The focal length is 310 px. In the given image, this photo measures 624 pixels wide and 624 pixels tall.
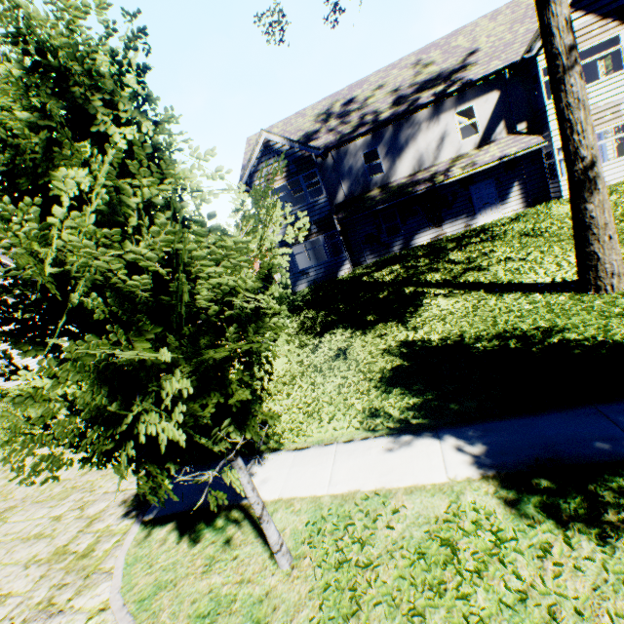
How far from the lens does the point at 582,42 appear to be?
13508 millimetres

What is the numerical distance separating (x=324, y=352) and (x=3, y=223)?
26.6ft

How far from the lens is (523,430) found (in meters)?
4.57

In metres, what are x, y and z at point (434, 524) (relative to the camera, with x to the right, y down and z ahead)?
(1.45, 2.51, 3.70)

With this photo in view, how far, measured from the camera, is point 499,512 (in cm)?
356

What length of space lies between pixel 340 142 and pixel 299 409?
15726 millimetres

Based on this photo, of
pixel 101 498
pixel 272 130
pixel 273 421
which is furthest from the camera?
pixel 272 130

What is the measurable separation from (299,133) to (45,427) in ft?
72.0

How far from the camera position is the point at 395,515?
3.99 meters

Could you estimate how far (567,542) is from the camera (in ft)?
9.90

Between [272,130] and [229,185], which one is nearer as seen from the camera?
[229,185]

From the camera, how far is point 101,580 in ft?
15.5

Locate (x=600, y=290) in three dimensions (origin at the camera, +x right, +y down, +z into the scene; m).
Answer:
(6.55, -0.50, 7.10)

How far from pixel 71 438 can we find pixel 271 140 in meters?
18.5

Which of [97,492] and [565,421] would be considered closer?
[565,421]

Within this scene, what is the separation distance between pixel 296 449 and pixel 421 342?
422 centimetres

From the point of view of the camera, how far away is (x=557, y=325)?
6641 mm

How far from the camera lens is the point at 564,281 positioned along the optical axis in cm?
821

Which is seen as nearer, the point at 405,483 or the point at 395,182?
the point at 405,483

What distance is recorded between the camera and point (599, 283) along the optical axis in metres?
7.07

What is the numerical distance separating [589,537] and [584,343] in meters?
4.13

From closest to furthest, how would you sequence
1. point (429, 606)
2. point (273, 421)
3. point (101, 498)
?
point (273, 421), point (429, 606), point (101, 498)

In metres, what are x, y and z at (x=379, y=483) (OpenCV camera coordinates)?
(0.99, 2.51, 4.57)
